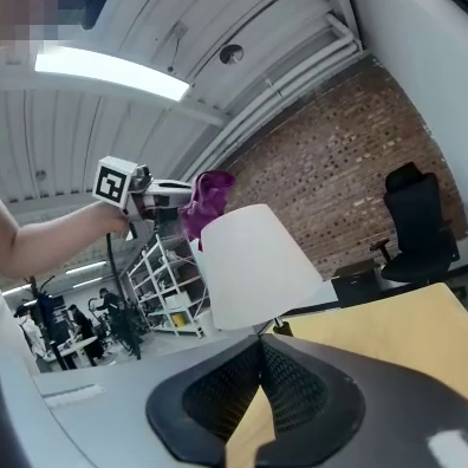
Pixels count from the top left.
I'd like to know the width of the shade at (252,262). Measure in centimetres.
The real-world width of the shade at (252,262) is close to 16.1 cm.

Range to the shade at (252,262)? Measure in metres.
From the viewpoint of this photo, the shade at (252,262) is 0.254 m away.

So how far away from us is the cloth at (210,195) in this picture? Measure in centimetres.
From the viewpoint of this photo, the cloth at (210,195) is 31.6 cm away.

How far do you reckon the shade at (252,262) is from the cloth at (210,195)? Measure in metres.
Going straight from the shade at (252,262) to the cloth at (210,195) covers 0.155 m.

